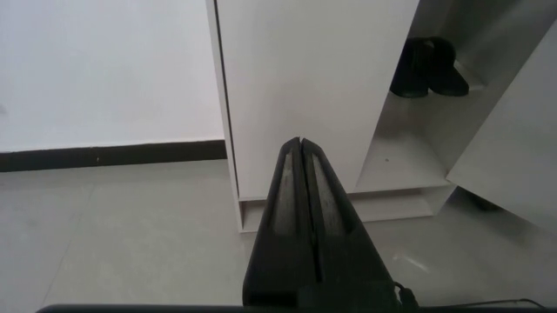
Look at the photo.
<question>Compare the spot at pixel <535, 221> with the spot at pixel <44, 116>: which one is closer to the camera?
1. the spot at pixel <535, 221>
2. the spot at pixel <44, 116></question>
<answer>1.</answer>
<question>Distance of the spot at pixel <148, 301> from the lens?
1. 22.5 in
2. 8.4 in
3. 13.8 in</question>
<answer>1.</answer>
<question>What's the range from the camera to the spot at pixel <150, 269>?
1. 12.3 in
2. 49.2 in
3. 24.6 in</question>
<answer>3.</answer>
